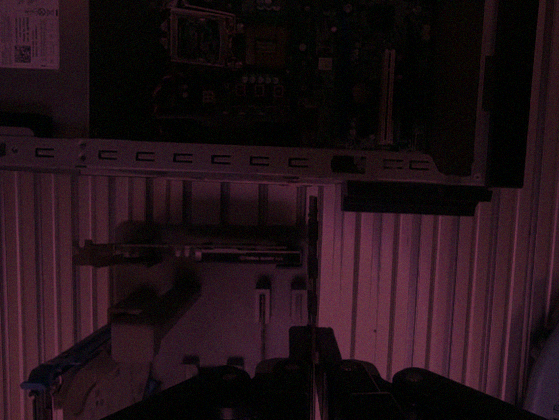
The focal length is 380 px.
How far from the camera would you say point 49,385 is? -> Around 9.6 inches
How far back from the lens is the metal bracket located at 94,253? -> Around 11.1 inches
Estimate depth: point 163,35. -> Around 13.7 inches
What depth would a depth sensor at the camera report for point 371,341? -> Around 15.5 inches
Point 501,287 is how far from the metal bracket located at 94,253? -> Around 15.2 inches
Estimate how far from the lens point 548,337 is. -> Around 14.3 inches
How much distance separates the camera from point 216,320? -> Around 15.4 inches
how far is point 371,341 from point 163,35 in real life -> Around 14.2 inches
